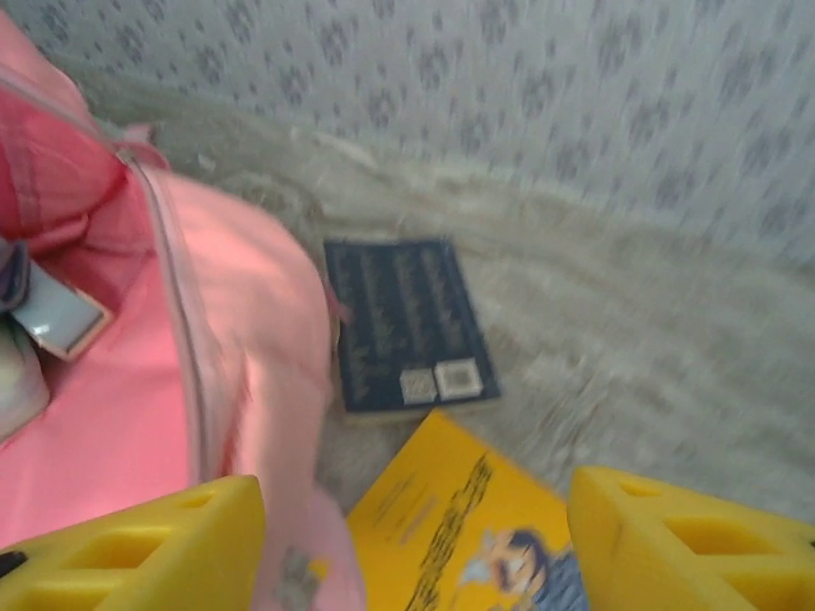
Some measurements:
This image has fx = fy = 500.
On a centred gripper, which side is a bumper pad against the bag at [127, 382] least needed, left or right?
=> right
If the gripper swept sideways toward the yellow book at [471, 521], which of its sides, right or left, would the gripper reach last, as seen from the camera?
=> right
To move the bag at [127, 382] to the centre of the picture, should it be slid right or left?
=> right
